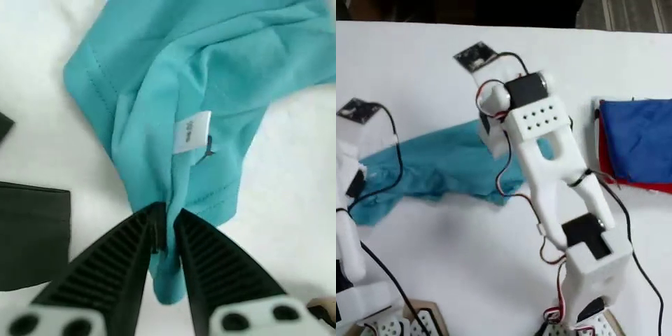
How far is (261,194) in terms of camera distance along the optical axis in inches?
7.29

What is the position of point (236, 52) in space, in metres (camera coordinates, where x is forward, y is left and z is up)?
(0.150, -0.033, 0.055)

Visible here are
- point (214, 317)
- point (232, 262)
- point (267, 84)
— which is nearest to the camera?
point (214, 317)

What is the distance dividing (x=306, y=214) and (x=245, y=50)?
0.338ft

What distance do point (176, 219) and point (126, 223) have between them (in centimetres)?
2.2

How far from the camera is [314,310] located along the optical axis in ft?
0.698

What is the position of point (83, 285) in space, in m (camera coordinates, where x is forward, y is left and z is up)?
(0.088, 0.023, -0.032)

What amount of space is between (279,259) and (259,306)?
0.137 metres

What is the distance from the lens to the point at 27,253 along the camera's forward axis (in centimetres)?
20.3

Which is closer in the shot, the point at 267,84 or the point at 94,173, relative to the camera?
the point at 267,84

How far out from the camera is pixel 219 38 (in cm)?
14.9

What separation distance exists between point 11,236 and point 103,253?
12.6 centimetres

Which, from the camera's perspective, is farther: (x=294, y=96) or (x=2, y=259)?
(x=2, y=259)

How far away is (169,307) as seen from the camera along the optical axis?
22.2cm

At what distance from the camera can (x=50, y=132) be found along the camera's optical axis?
0.595 ft

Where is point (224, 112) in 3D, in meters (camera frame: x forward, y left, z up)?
(0.156, -0.028, 0.028)

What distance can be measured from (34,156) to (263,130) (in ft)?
0.432

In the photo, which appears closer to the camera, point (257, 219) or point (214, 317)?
point (214, 317)

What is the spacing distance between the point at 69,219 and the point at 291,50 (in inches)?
6.07

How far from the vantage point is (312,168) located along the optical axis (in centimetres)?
17.7

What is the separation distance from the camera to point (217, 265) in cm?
9.5

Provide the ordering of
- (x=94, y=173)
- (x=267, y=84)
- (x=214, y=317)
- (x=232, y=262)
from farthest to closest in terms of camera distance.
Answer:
(x=94, y=173) > (x=267, y=84) > (x=232, y=262) > (x=214, y=317)

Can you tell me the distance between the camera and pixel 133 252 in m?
0.103
